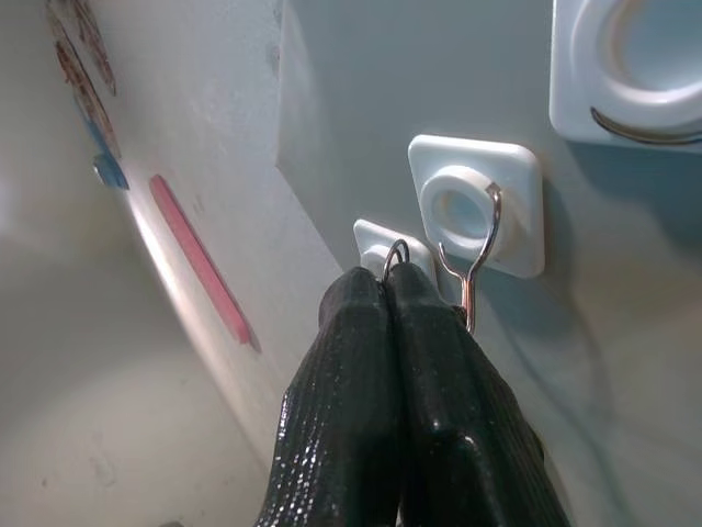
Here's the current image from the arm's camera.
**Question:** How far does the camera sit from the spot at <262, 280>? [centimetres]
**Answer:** ~39.2 centimetres

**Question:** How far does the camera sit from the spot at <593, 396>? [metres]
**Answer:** ~0.118 metres

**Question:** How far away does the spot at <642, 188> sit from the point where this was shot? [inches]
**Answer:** ~3.3 inches

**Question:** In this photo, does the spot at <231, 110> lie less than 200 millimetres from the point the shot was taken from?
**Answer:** no

